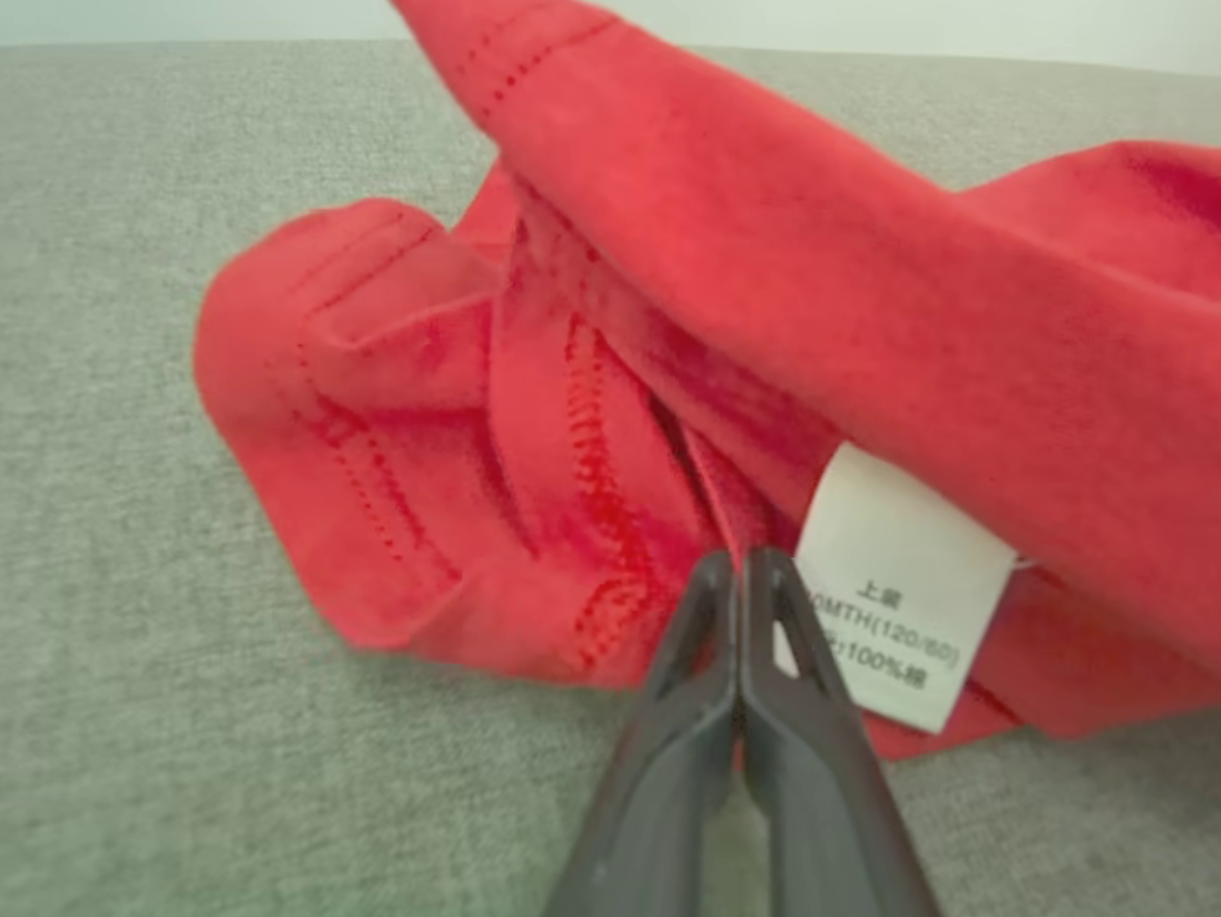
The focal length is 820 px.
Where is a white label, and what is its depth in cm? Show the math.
Pixel: (902, 565)
Edges: (797, 551), (986, 630)
Size in pixels = √((986 − 797)² + (630 − 551)²) = 205 px
True size ≈ 2.4 cm
Distance from the camera = focal length × true size / size in pixels = 820 × 2.4 / 205 = 9.6 cm
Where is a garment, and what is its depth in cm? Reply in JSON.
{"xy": [1198, 353], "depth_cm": 8.5}
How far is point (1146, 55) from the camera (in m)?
0.56
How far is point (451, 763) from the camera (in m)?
0.10
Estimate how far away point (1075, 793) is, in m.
0.11
